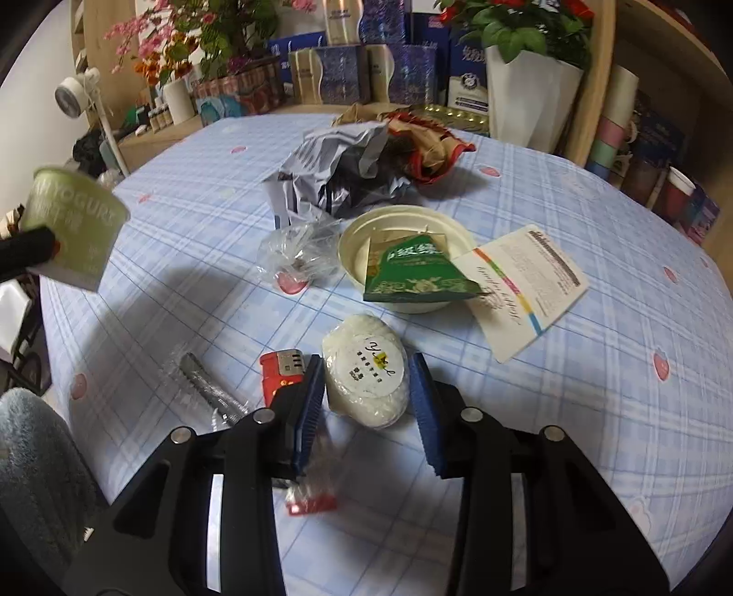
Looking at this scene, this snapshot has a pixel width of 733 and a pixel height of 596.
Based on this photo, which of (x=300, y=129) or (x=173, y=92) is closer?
(x=300, y=129)

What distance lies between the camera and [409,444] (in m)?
0.120

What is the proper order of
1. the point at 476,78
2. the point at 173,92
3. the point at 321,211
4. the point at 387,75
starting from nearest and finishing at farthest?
the point at 321,211, the point at 476,78, the point at 387,75, the point at 173,92

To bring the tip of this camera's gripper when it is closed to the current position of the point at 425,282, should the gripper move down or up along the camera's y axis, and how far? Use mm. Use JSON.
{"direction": "up", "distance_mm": 42}

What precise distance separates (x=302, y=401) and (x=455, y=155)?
0.730 ft

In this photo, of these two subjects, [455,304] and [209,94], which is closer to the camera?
[455,304]

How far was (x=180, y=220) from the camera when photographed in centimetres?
24.7

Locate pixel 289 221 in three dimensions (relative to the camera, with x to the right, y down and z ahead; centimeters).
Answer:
(-5.8, -5.4, 20.2)

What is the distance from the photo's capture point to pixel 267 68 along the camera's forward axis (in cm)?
55.1

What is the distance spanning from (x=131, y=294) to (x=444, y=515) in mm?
278

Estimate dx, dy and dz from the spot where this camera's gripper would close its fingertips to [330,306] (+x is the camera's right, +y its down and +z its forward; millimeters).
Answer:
(-24, -29, 43)

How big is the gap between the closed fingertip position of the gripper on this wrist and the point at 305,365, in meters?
0.039

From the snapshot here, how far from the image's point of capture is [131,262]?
0.694 ft

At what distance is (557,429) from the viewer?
0.064 m

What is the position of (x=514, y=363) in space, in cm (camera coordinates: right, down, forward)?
(8.4, 4.0, 14.3)

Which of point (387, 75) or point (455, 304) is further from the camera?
point (387, 75)

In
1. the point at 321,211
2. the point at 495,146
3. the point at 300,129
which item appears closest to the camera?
the point at 321,211

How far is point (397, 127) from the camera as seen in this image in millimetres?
206

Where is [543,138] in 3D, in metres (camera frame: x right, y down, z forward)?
(0.294, -0.258, 0.350)

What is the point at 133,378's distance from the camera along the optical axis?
137 millimetres

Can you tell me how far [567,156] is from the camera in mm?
347

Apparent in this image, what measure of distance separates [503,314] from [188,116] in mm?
1290

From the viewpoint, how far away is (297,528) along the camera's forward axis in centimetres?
9.3

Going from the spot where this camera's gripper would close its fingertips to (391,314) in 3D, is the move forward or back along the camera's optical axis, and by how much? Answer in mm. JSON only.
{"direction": "forward", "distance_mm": 38}

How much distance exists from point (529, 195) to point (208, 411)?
0.337 m

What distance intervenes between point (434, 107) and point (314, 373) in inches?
26.50

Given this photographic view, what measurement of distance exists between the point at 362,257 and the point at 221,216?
157mm
